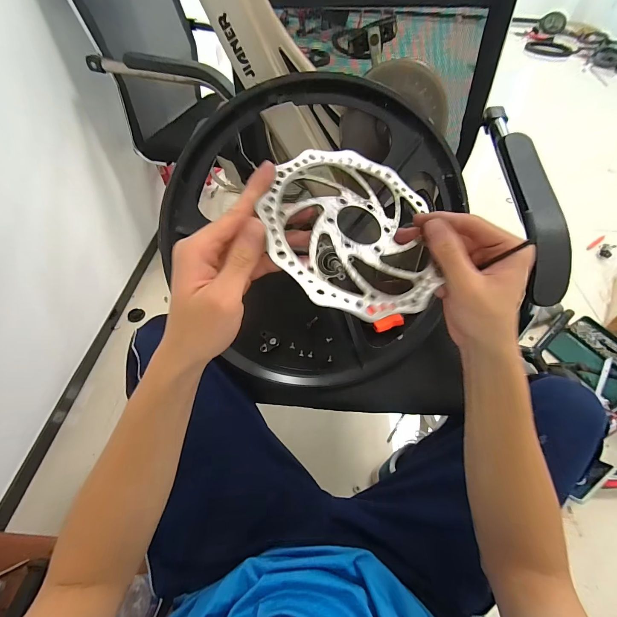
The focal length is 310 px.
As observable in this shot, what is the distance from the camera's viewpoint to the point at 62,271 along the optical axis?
83.4 centimetres

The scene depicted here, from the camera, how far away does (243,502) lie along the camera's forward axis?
0.401 metres

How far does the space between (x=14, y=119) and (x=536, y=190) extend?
99.4 cm

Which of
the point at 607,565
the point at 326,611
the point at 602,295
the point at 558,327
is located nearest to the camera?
the point at 326,611

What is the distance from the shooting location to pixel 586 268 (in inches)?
53.29

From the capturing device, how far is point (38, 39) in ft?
2.310

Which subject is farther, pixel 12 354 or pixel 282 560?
pixel 12 354

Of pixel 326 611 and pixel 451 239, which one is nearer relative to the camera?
pixel 451 239

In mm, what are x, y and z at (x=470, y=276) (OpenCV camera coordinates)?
(124, -24, 236)

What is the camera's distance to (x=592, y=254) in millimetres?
1369

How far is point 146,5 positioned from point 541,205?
1390 millimetres

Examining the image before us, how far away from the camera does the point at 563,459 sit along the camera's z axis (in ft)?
1.320

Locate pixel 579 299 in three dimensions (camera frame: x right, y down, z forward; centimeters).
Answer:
(101.6, -3.4, 115.6)

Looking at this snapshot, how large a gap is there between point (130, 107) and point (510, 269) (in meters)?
1.083

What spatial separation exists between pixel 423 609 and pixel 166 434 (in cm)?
38.4

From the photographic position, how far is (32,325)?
74.3 centimetres

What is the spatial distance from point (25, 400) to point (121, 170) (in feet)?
2.515

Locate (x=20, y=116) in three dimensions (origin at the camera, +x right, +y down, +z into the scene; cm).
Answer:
(-61.8, -41.3, 66.1)

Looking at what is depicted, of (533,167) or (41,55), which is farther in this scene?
(41,55)

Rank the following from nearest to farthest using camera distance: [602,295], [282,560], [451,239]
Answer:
1. [451,239]
2. [282,560]
3. [602,295]

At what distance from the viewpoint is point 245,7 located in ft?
1.202

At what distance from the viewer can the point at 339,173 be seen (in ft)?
0.845

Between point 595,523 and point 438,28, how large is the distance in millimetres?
1083
